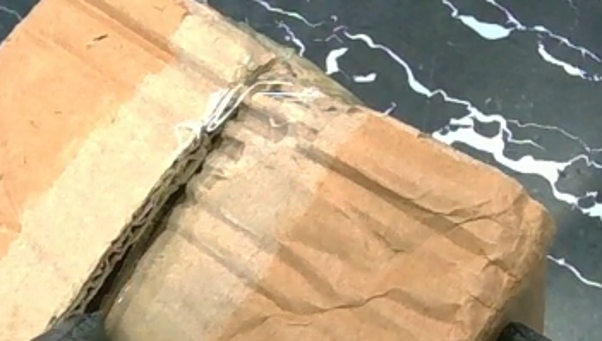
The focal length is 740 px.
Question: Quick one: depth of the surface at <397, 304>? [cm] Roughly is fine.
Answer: About 13 cm.

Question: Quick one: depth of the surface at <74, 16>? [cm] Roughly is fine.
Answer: About 18 cm.

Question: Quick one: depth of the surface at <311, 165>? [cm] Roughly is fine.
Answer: About 14 cm.

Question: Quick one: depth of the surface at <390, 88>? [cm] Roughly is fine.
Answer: About 38 cm.

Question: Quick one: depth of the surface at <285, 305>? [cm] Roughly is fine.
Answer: About 13 cm.

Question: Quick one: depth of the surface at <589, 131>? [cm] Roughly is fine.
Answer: About 34 cm.

